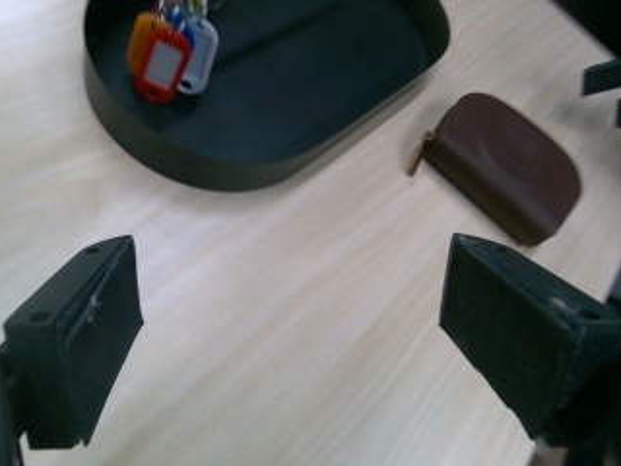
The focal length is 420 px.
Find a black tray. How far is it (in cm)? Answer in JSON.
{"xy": [321, 59], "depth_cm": 30.4}
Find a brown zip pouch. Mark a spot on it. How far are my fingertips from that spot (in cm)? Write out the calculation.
Where the fingertips would meet: pixel (286, 261), depth ≈ 11.4 cm
Brown zip pouch: pixel (488, 150), depth ≈ 28.2 cm
Forward = object depth - fingertip depth = 28.2 - 11.4 = 16.8 cm
Right of the fingertips ≈ 15.0 cm
Down from the fingertips ≈ -6.3 cm
Distance = sqrt(forward^2 + right^2 + down^2) = sqrt(16.8^2 + 15.0^2 + (-6.3)^2) = 23.4 cm
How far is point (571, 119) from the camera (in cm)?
39.1
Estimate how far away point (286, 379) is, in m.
0.20
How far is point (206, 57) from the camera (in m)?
0.23
